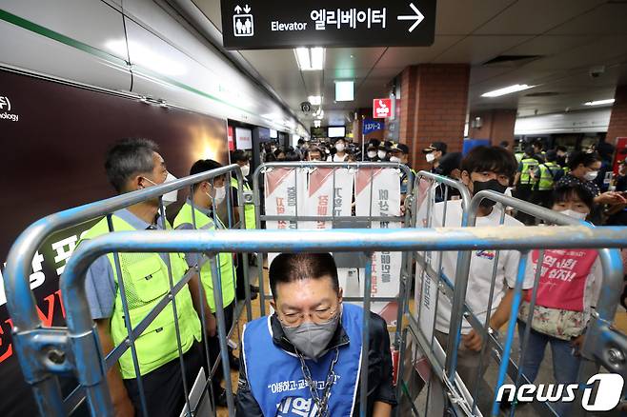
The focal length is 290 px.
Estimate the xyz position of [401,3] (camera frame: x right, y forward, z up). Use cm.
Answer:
(72, 239, 168)

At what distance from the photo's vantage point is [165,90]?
310 centimetres

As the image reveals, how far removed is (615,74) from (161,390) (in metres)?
10.6

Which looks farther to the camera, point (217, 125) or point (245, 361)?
point (217, 125)

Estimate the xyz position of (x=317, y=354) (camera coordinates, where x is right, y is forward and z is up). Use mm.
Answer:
(13, 913, -456)

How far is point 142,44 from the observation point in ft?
8.81

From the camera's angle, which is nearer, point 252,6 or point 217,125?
point 252,6

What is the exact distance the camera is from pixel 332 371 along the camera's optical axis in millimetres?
987

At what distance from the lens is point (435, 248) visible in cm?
59

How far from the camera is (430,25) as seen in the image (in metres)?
2.41

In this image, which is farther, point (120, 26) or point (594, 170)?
point (594, 170)

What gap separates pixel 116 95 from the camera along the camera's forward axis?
232 cm

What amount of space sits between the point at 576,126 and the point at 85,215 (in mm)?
22538

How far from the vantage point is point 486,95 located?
1017 centimetres

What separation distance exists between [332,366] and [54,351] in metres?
0.75

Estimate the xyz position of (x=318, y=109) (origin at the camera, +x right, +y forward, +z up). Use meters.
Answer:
(0.27, 15.16, 5.11)

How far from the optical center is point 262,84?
8.20 metres

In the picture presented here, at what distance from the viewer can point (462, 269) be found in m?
1.15

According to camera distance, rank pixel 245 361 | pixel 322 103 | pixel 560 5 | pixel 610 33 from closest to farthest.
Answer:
pixel 245 361 < pixel 560 5 < pixel 610 33 < pixel 322 103

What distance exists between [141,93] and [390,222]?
247 cm

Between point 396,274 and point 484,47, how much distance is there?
15.0 ft

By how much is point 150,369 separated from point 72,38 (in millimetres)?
2098

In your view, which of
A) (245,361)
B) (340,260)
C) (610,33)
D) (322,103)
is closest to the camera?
(245,361)
